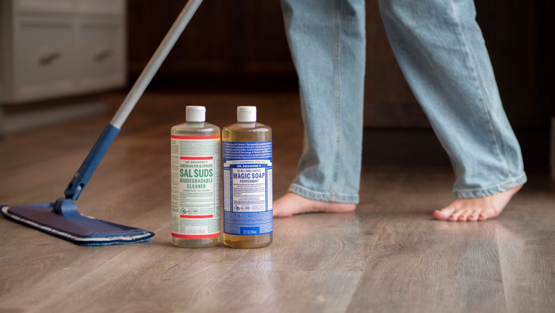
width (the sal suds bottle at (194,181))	8.1 centimeters.
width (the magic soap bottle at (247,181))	8.2 centimeters.
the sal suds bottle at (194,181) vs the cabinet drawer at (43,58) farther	The cabinet drawer.
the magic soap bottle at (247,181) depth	185.8 centimeters.
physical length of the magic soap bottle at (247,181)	24.2 centimeters.
